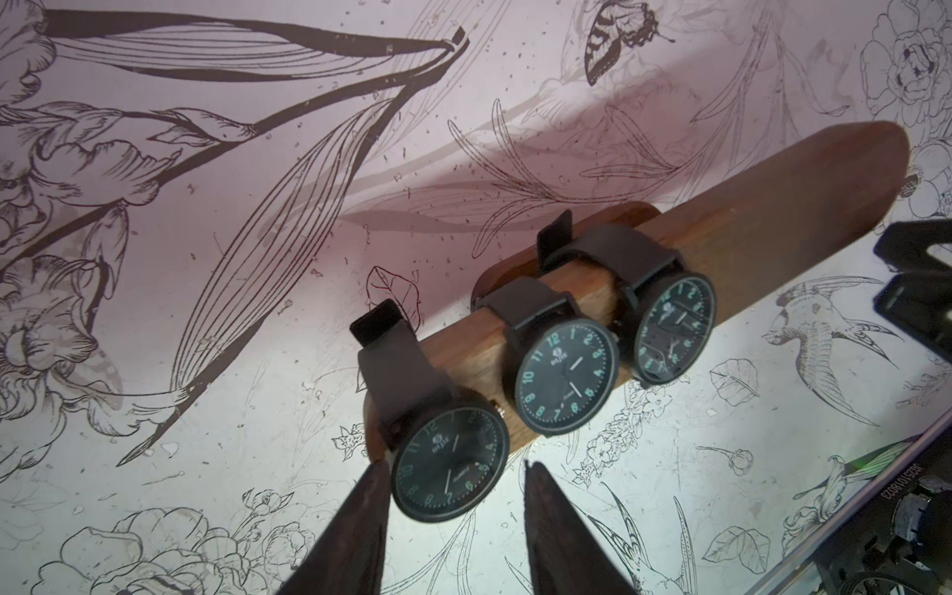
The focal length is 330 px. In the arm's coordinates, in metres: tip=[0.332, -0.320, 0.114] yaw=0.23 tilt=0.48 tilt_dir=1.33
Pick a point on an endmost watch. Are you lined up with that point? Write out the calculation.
Endmost watch: at (450, 461)
Going straight down, the gripper lands at: (456, 468)
Offset right in the image ~ -0.001 m
Offset up in the image ~ 0.002 m
Image right, in the arm's axes = (cos(yaw), sin(yaw)) = (cos(0.23), sin(0.23)) = (0.974, 0.228)
Image up, in the arm's axes = (-sin(yaw), cos(yaw)) = (-0.228, 0.974)
Move = offset right * image right + offset up * image up = -0.001 * (0.974, 0.228) + 0.002 * (-0.228, 0.974) = (-0.001, 0.002) m
Target = tip + move = (0.332, -0.320) + (-0.001, 0.002) = (0.331, -0.318) m
Length of the move = sqrt((-0.001)**2 + 0.002**2) = 0.002 m
Lined up (within 0.02 m)? 0.002 < 0.02, so yes
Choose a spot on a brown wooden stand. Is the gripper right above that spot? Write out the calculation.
Brown wooden stand: at (772, 206)
Going straight down, the gripper lands at: (456, 468)
Offset right in the image ~ 0.129 m
Offset up in the image ~ 0.080 m
Image right, in the arm's axes = (cos(yaw), sin(yaw)) = (cos(0.23), sin(0.23)) = (0.974, 0.228)
Image up, in the arm's axes = (-sin(yaw), cos(yaw)) = (-0.228, 0.974)
Move = offset right * image right + offset up * image up = 0.129 * (0.974, 0.228) + 0.080 * (-0.228, 0.974) = (0.107, 0.107) m
Target = tip + move = (0.332, -0.320) + (0.107, 0.107) = (0.439, -0.213) m
Length of the move = sqrt(0.107**2 + 0.107**2) = 0.151 m
Lined up (within 0.02 m)? 0.151 >= 0.02, so no
